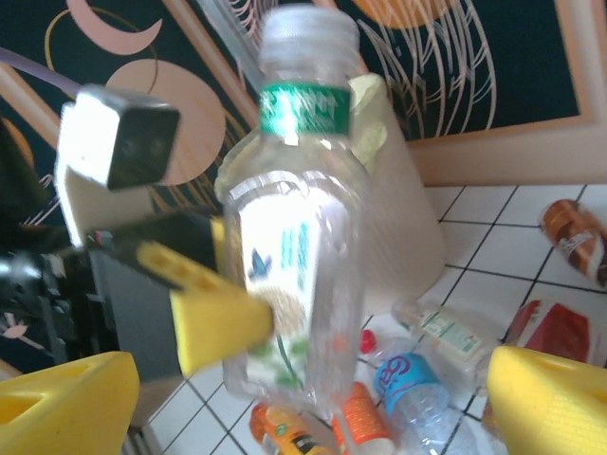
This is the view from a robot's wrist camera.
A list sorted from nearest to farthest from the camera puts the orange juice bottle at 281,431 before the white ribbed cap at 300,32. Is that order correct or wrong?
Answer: wrong
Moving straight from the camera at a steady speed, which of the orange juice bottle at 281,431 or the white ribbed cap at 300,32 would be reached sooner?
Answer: the white ribbed cap
